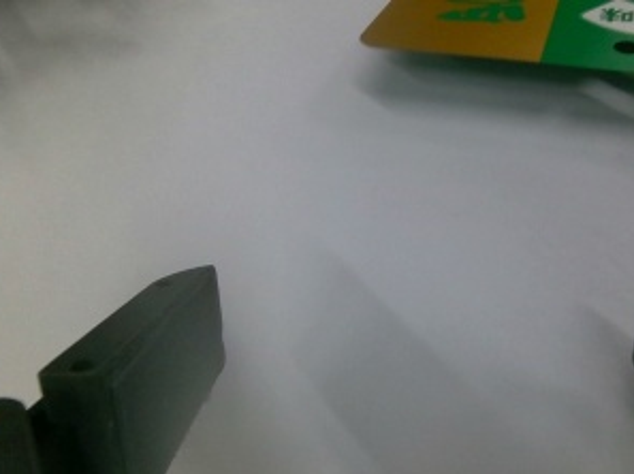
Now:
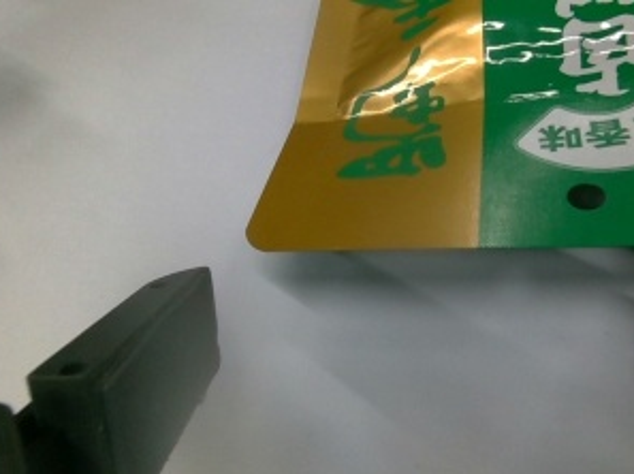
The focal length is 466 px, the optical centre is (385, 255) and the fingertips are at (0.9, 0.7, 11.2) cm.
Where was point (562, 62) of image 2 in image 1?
out of view
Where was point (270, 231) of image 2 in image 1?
[381, 35]
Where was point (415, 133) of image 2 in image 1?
[502, 2]
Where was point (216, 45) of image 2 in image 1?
out of view
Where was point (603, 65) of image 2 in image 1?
out of view
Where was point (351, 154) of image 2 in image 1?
[449, 7]
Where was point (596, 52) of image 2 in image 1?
out of view
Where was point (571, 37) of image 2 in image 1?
out of view
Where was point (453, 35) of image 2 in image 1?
out of view
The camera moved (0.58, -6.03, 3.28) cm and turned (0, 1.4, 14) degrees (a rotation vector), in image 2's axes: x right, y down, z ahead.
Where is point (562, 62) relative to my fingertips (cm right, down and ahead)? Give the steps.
In image 1: out of view, so can't triangulate
Depth ≈ 12.2 cm
Right of the camera = (x − centre x) × depth ÷ focal length = (562 − 385) × 12.2 ÷ 466 = 4.6 cm
Down from the camera = (y − centre y) × depth ÷ focal length = (62 − 255) × 12.2 ÷ 466 = -5.1 cm
From the fingertips = (right, down, depth) − fingertips = (4.6, -5.1, 12.2) − (0.9, 0.7, 11.2) = (3.7, -5.8, 1.0) cm
Is that point where the fingertips would close? no
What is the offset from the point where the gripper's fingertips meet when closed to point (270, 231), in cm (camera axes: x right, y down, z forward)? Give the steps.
In image 1: (381, 35)
Lens distortion: small
Without the rotation = (381, 35) rotated by (0, -1.4, -14) degrees = (316, 43)
Shift in y = 43 − 231 = -188 px
Pixels from centre = 43 − 255 = -212 px
Depth = (focal length × move down − pixels from centre × move ahead) ÷ shift = (466 × (-6.03) − (-212) × 3.28) ÷ (-188) = (-2809.98 − (-695.36)) ÷ (-188) = -2114.62 ÷ (-188) = 11.2 cm
Right of the camera = (x − centre x) × depth ÷ focal length = (270 − 385) × 11.2 ÷ 466 = -2.8 cm
Down from the camera = (y − centre y) × depth ÷ focal length = (231 − 255) × 11.2 ÷ 466 = -0.6 cm
From the fingertips = (right, down, depth) − fingertips = (-2.8, -0.6, 11.2) − (0.9, 0.7, 11.2) = (-3.7, -1.3, 0.0) cm
Is that point where the fingertips would close? maybe
